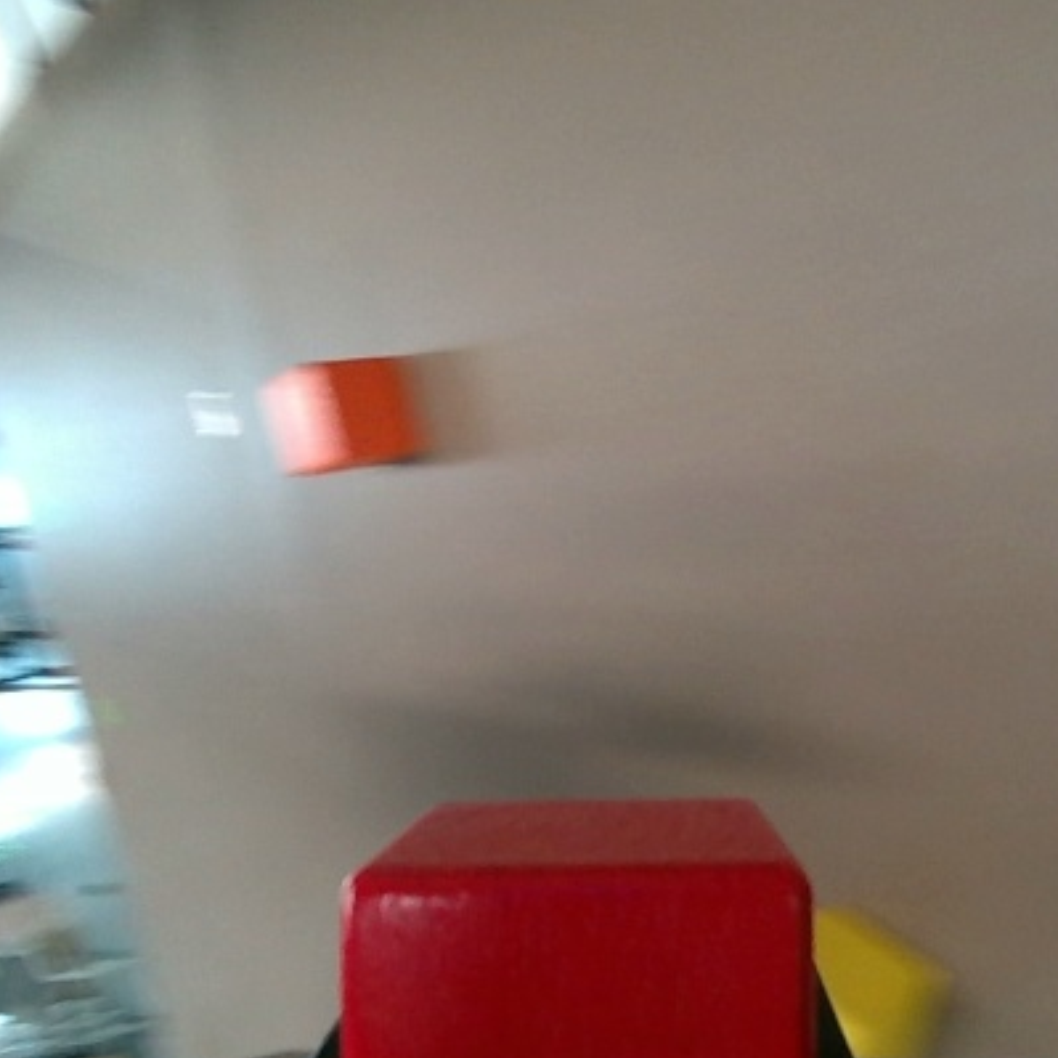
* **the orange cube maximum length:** 8 centimetres
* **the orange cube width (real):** 5 centimetres
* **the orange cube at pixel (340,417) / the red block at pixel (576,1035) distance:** 45 centimetres
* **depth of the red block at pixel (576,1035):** 11 centimetres
